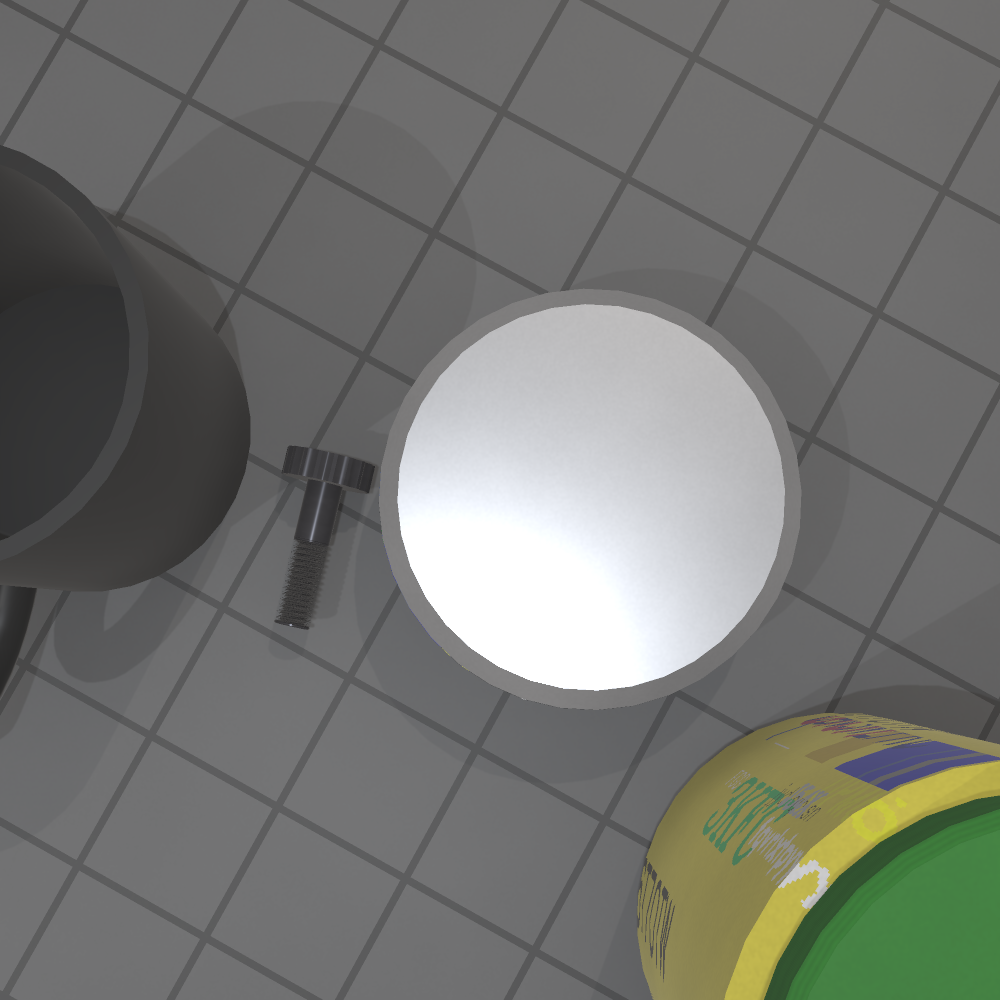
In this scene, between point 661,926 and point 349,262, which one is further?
point 349,262

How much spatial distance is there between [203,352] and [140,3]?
105mm

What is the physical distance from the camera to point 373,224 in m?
0.36

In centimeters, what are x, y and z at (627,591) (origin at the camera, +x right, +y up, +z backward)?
(2.5, -1.8, -31.7)

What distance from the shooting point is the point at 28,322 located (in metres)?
0.35

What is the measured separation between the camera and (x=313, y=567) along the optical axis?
34.2 cm

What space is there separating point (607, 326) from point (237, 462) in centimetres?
8.5

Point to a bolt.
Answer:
(316, 520)

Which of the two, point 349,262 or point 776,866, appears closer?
point 776,866

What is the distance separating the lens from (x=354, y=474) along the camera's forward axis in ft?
1.11

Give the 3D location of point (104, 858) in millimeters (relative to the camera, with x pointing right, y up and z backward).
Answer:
(-86, -78, -348)

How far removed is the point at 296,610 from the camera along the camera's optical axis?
1.115ft

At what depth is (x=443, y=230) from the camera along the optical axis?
1.178ft

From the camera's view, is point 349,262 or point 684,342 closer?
point 684,342

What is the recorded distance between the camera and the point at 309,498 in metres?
0.34

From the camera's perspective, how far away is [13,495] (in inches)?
13.79

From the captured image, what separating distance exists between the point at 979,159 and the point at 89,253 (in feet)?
0.64

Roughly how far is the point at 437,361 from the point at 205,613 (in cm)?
7.9
